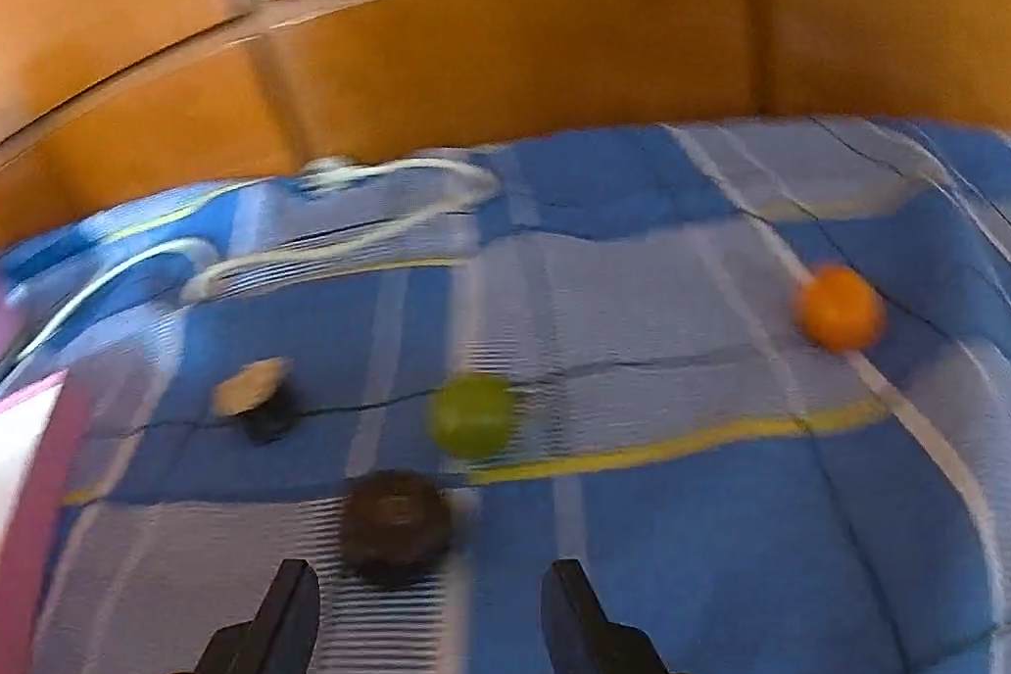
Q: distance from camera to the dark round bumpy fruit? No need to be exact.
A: ~0.19 m
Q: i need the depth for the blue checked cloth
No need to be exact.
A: ~0.15 m
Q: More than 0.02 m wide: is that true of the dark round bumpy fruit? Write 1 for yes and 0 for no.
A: 1
